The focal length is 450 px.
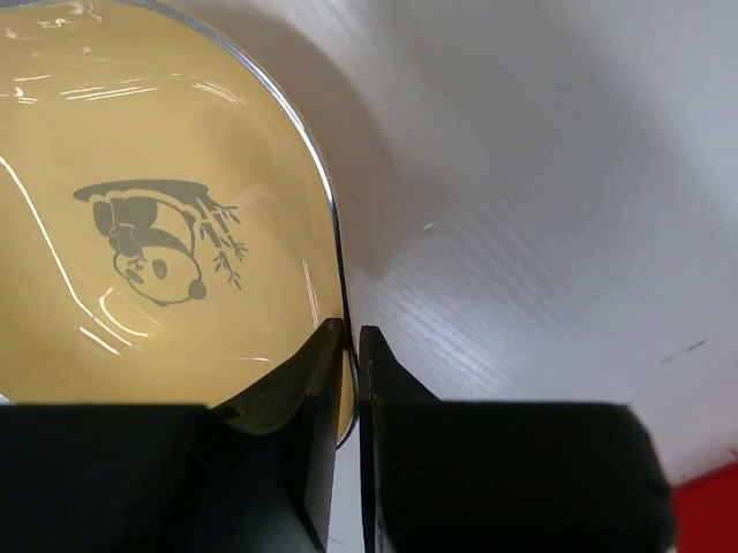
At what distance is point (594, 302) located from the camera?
0.524 ft

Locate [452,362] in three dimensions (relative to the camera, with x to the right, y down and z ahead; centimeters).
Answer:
(3.3, 3.2, 18.0)

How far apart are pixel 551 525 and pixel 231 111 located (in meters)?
0.129

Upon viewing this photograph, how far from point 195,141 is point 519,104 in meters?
0.094

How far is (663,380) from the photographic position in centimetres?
17.6

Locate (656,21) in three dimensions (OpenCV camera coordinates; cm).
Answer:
(7.3, -6.6, 11.3)

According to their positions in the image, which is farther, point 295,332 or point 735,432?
point 735,432

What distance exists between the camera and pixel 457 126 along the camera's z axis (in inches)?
5.16

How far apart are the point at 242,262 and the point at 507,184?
0.089 m

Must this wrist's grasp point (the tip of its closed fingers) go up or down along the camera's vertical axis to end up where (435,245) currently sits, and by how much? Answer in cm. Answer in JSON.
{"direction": "up", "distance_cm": 2.8}

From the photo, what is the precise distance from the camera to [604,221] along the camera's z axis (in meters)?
0.143

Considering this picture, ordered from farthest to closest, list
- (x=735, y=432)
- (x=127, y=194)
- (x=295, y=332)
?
(x=735, y=432) → (x=295, y=332) → (x=127, y=194)

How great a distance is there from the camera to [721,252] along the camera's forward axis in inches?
5.74

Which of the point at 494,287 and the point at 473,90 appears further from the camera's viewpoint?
the point at 494,287

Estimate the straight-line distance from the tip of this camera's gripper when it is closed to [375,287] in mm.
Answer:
21

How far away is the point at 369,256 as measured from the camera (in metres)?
0.156

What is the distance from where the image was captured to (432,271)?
6.21 inches

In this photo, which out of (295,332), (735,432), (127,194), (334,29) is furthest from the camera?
(735,432)

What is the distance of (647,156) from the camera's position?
13.1 centimetres

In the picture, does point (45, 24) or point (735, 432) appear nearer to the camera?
point (45, 24)

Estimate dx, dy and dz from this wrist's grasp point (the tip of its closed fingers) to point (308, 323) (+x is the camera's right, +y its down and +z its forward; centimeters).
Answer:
(-1.5, -0.2, 1.2)

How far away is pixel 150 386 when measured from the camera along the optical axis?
175 mm

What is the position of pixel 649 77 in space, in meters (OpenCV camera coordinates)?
(0.075, -0.055, 0.120)

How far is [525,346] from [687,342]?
0.059 m

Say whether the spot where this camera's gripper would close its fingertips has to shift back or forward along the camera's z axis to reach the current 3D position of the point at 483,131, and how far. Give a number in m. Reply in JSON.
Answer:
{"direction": "back", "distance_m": 0.018}

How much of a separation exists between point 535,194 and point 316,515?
11.0cm

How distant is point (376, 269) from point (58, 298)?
0.115 metres
